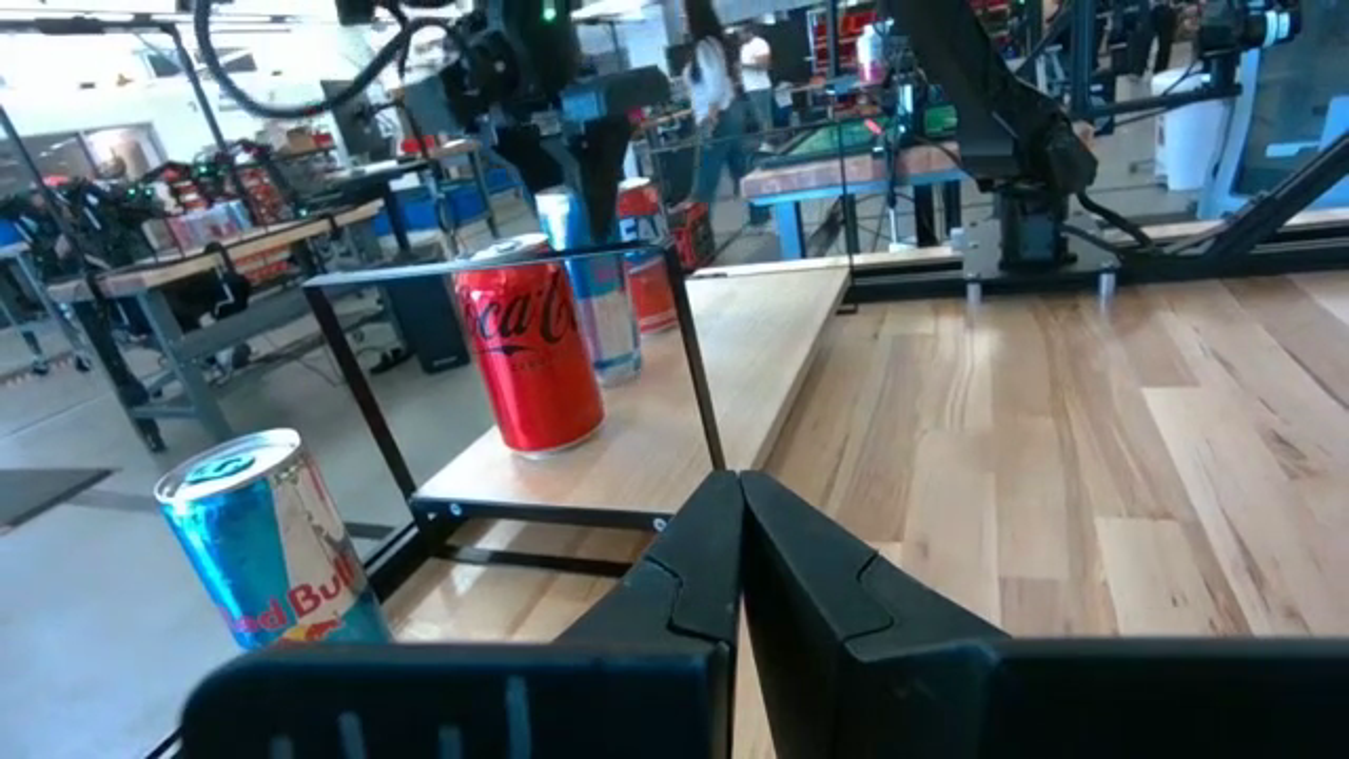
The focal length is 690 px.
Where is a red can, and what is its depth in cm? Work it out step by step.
Pixel: (517, 306)
Endpoints: (506, 267), (557, 450)
Apparent size = √((557 − 506)² + (450 − 267)²) = 190 px
Real size ≈ 11.2 cm
Distance = focal length × real size ÷ apparent size = 690 × 11.2 ÷ 190 = 40.7 cm
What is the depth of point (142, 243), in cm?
275.0
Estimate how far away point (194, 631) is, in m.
1.799
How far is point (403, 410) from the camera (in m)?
3.072
